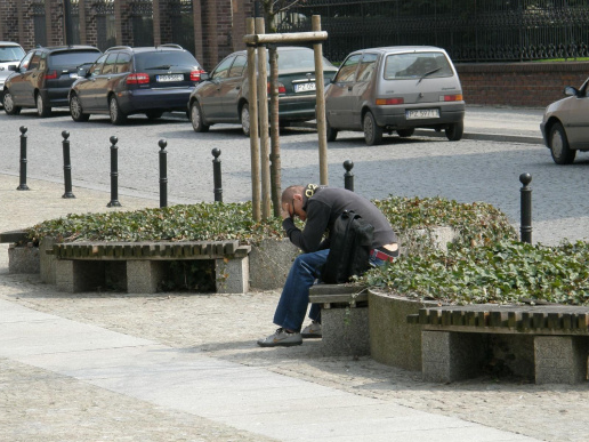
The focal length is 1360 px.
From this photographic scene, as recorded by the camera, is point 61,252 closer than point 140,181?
Yes

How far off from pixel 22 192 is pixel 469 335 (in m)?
12.2

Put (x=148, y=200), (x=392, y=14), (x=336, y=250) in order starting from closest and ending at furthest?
(x=336, y=250) < (x=148, y=200) < (x=392, y=14)

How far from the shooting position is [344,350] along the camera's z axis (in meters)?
8.15

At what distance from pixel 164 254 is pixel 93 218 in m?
1.46

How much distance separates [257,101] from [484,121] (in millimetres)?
15370

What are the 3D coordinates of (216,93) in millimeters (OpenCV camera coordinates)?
(-1520, -2486, 26503)

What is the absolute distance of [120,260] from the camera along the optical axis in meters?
11.2

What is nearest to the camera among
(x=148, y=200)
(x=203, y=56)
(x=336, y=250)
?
(x=336, y=250)

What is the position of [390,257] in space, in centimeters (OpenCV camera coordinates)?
(60, 23, 850)

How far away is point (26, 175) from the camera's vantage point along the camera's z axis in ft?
67.4

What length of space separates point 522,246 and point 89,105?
2373 centimetres

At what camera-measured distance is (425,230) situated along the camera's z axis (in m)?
10.2

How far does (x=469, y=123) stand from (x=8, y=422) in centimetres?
1974

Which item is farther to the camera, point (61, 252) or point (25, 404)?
point (61, 252)

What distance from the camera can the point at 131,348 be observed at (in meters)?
8.58

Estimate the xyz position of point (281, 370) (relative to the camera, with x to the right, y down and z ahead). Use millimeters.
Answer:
(-75, 855, 7806)

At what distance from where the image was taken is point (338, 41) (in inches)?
1392

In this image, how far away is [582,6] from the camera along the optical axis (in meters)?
27.3

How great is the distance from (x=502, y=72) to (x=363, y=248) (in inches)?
838

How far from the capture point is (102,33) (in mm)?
47103

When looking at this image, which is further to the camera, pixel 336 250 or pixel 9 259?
pixel 9 259

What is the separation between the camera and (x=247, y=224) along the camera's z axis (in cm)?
1101
